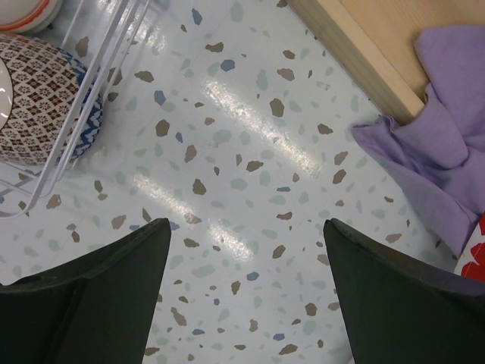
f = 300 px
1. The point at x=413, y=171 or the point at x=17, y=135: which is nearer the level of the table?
point at x=413, y=171
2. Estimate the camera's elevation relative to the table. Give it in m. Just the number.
0.343
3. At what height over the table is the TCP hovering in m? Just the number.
0.202
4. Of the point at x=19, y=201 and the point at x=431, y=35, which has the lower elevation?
point at x=19, y=201
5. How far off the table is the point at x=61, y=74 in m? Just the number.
0.061
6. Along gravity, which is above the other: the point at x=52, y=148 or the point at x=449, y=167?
point at x=52, y=148
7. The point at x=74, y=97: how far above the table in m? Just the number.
0.064
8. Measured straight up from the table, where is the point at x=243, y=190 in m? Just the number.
0.000
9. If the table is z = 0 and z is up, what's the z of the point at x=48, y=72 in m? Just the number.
0.068
